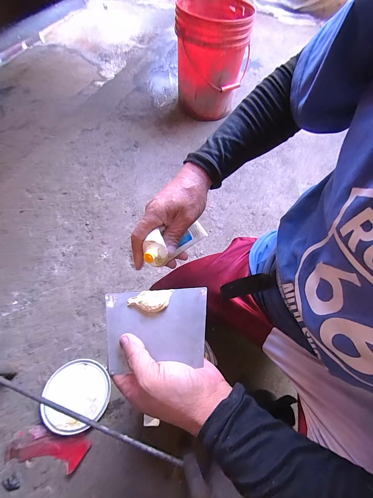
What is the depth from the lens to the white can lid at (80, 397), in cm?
54.7
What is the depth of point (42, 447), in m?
0.494
